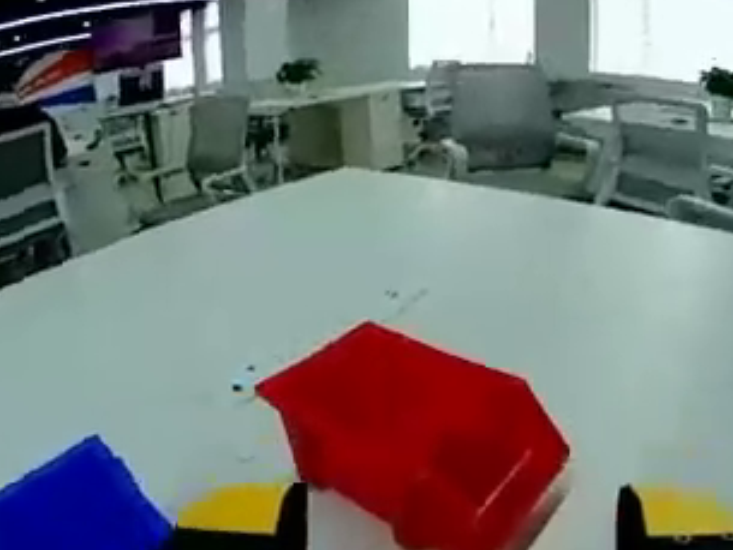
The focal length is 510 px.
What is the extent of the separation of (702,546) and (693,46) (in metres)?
4.818

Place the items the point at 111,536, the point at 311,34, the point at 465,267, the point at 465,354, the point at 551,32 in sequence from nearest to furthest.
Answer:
the point at 111,536
the point at 465,354
the point at 465,267
the point at 551,32
the point at 311,34

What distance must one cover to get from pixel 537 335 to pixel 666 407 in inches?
6.85

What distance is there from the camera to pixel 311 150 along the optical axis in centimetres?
443.8

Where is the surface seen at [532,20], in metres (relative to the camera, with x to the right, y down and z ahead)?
(1.541, -2.482, 4.283)

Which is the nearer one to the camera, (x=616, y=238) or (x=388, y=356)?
(x=388, y=356)

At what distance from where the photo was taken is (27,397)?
48.5 cm

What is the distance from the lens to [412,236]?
0.887 m

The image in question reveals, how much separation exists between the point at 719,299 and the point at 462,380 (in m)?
0.436

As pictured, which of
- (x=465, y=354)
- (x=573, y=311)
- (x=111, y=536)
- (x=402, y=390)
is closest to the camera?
(x=111, y=536)

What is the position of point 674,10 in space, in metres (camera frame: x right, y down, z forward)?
(2.646, -2.368, 3.433)

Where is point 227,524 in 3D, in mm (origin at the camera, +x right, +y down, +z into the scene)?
(-29, 49, 89)

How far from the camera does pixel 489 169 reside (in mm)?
2066

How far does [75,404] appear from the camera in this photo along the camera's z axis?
1.544 ft

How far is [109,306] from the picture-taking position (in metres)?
0.717

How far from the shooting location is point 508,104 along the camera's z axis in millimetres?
2063

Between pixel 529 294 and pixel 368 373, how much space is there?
317mm

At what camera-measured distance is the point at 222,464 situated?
382 mm

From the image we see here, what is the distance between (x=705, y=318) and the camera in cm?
49.5

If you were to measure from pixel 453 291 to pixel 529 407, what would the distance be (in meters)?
0.360

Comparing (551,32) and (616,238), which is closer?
(616,238)

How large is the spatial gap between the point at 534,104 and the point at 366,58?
3.698m

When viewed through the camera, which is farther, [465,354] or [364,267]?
[364,267]
